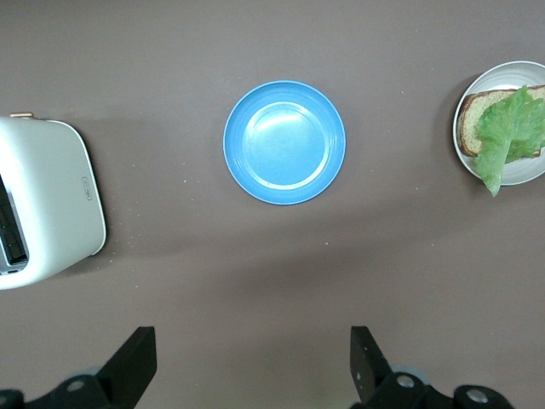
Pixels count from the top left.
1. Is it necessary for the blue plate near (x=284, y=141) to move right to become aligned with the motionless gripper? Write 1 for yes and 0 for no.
0
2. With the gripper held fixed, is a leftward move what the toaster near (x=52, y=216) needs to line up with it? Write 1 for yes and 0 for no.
0
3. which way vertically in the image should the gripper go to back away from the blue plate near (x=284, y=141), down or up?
Down.
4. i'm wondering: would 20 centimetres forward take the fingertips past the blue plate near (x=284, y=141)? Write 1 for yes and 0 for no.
0
